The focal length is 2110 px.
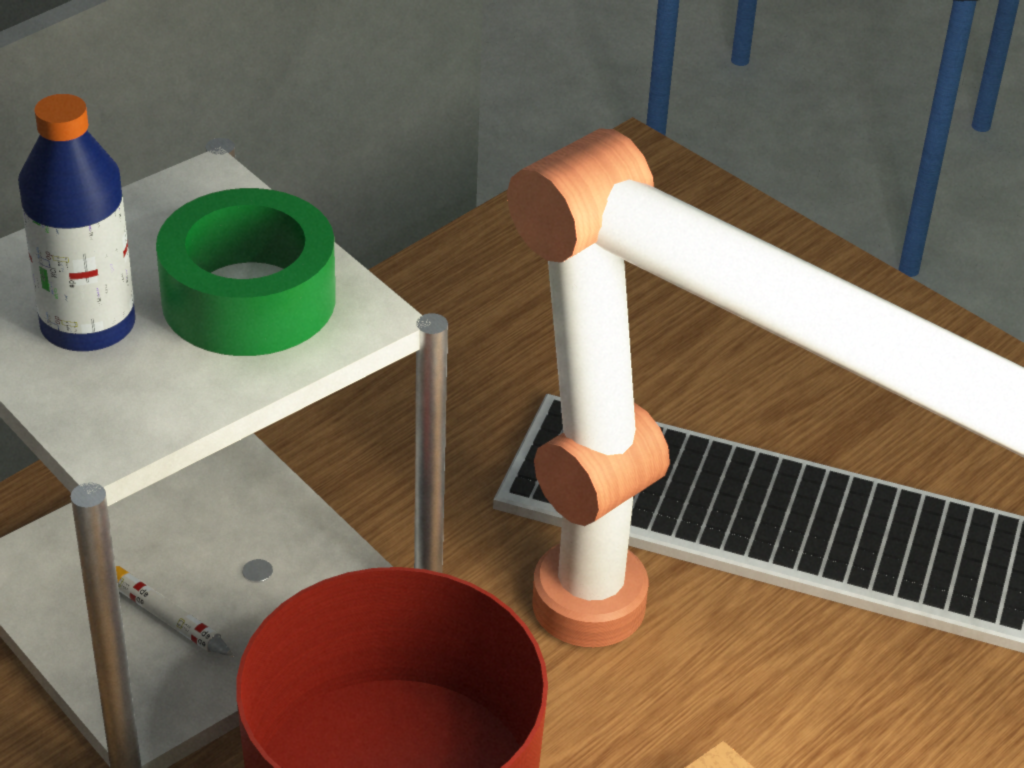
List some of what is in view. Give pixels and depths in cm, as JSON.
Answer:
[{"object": "bottle", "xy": [76, 231], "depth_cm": 126.9}]

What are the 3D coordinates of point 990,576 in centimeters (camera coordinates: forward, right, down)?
(158.0, 35.8, 14.4)

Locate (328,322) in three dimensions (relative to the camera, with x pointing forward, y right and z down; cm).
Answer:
(136.2, -11.8, -4.0)

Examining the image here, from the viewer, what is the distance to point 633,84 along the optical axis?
125.54 inches

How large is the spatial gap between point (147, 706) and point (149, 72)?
0.63 meters

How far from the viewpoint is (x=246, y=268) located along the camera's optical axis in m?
1.40

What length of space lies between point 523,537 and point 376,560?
0.12 metres

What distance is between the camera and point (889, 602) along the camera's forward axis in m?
1.56

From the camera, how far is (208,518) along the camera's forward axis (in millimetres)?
1596

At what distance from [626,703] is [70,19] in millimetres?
736

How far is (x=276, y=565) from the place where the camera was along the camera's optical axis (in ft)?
5.13

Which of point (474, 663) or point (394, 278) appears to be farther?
point (394, 278)

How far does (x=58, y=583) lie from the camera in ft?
5.06

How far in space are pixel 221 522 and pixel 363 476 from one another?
0.13 m

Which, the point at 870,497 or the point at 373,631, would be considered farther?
the point at 870,497

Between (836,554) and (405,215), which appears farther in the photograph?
(405,215)

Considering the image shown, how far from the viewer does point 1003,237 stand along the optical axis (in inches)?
115.78

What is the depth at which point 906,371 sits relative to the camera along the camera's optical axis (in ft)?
4.22
